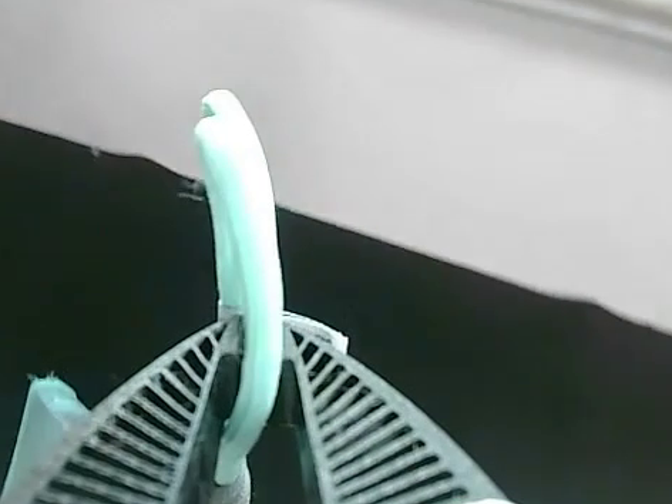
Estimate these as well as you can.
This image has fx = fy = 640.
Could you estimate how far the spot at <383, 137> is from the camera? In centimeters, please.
around 45.4 centimeters
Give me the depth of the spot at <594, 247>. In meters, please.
around 0.481 meters
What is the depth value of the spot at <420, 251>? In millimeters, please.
around 528 millimeters
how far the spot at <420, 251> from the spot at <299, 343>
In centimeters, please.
around 40.6 centimeters
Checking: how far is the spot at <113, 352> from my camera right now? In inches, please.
around 19.1 inches
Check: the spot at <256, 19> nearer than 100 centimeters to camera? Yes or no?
yes
